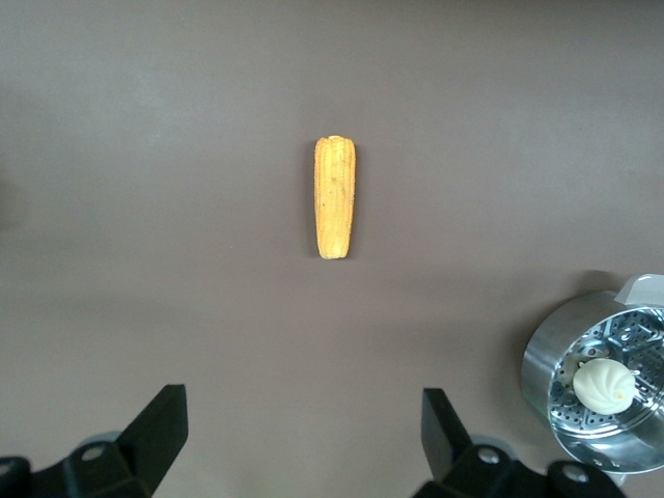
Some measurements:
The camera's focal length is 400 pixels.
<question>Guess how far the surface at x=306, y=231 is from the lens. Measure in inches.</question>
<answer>about 22 inches</answer>
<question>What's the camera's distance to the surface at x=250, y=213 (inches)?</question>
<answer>about 21 inches</answer>
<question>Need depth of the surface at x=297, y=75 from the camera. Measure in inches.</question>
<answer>about 20 inches</answer>
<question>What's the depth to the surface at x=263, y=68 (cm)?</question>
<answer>about 51 centimetres</answer>
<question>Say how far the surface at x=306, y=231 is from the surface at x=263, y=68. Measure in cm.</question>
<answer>about 22 centimetres</answer>
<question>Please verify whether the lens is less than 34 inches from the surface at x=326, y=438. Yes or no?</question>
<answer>yes</answer>
